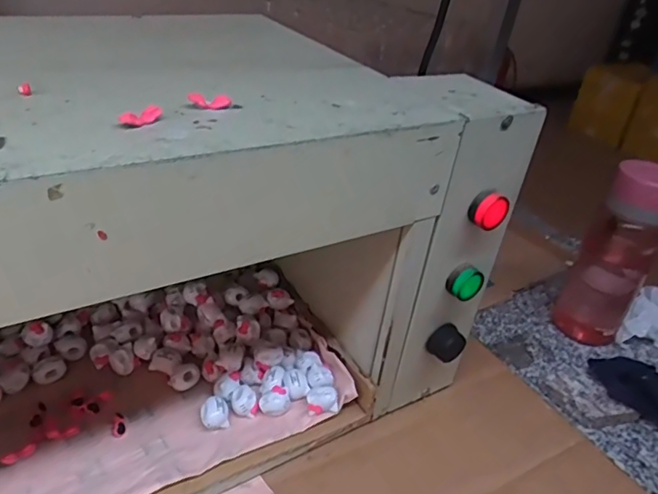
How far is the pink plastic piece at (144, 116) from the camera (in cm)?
27.5
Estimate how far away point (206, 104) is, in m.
0.303
